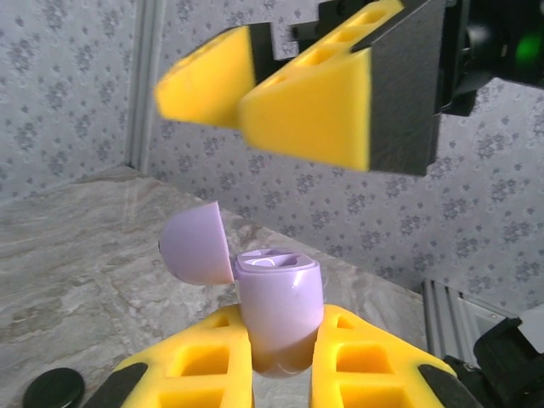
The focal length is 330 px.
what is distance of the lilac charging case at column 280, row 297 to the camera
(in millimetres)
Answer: about 72 millimetres
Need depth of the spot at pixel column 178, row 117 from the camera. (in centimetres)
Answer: about 16.5 centimetres
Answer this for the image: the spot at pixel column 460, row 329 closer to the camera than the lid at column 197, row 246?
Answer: no
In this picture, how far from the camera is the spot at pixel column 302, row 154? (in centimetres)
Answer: about 10.1 centimetres
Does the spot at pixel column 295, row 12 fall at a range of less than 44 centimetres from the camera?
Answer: no
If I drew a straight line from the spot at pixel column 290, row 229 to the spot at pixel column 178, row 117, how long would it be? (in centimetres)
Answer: about 61.9 centimetres
